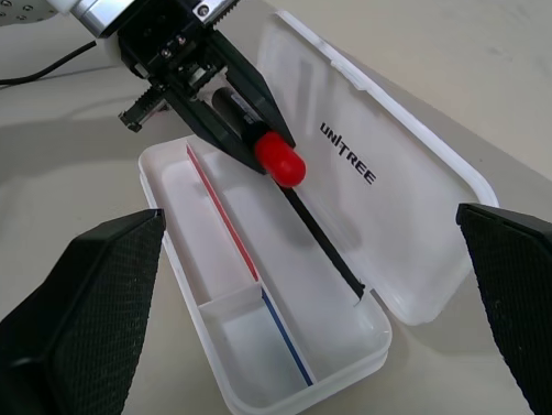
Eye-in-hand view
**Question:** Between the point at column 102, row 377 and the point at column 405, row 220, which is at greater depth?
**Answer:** point at column 405, row 220

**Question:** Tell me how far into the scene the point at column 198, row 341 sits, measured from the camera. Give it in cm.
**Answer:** 22.4

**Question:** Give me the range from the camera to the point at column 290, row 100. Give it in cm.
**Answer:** 27.5

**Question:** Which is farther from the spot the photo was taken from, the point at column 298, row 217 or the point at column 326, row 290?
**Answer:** point at column 298, row 217

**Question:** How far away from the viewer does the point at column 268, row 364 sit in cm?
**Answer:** 21.3

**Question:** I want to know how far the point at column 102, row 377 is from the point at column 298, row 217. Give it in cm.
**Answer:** 21.5

